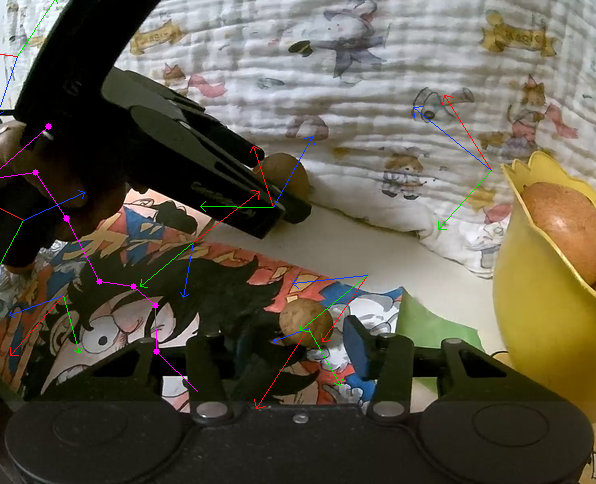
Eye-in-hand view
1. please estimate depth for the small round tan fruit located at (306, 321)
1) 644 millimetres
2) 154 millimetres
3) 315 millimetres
2)
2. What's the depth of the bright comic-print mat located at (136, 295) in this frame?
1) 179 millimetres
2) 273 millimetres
1)
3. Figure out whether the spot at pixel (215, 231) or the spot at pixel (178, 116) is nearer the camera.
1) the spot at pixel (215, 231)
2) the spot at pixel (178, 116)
2)
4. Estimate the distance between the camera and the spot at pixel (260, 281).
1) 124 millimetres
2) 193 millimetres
2)
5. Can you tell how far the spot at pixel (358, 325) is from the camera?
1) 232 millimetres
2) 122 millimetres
2)
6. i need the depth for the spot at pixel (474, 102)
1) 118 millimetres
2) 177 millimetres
2)
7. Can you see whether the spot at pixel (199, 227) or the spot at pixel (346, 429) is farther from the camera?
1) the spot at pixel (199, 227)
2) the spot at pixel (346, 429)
1)
